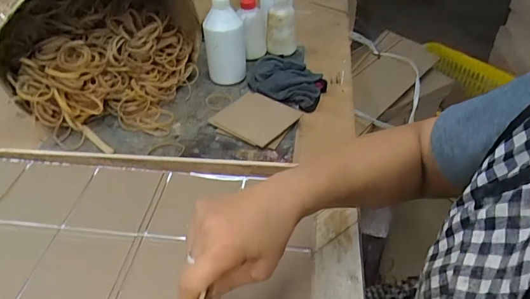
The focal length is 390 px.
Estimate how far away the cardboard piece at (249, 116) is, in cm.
64.7
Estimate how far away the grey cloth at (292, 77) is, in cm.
71.5
